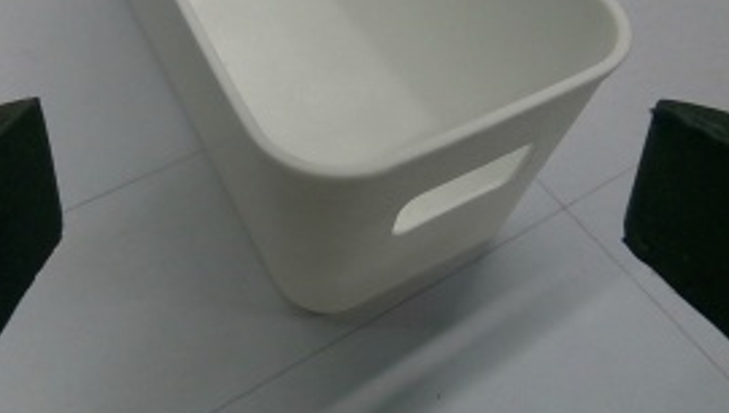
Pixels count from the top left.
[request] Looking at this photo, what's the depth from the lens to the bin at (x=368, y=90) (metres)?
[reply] 0.25
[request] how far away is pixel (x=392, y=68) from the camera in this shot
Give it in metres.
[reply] 0.25
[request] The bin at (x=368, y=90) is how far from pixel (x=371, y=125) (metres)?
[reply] 0.02
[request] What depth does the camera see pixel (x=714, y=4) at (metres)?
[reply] 0.30
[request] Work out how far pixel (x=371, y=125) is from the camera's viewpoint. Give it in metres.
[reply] 0.24
